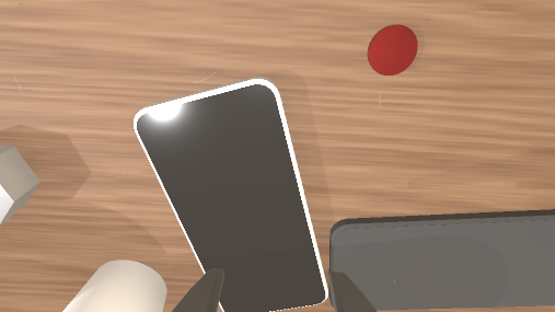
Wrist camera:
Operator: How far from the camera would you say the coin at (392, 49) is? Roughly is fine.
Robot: Approximately 14cm.
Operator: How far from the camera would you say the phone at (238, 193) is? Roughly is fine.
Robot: Approximately 17cm.
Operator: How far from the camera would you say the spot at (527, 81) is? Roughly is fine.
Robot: Approximately 15cm.
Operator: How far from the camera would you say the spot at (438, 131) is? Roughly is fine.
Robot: Approximately 16cm.
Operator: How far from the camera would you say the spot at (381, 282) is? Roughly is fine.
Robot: Approximately 19cm.
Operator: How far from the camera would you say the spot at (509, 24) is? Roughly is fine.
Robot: Approximately 14cm.
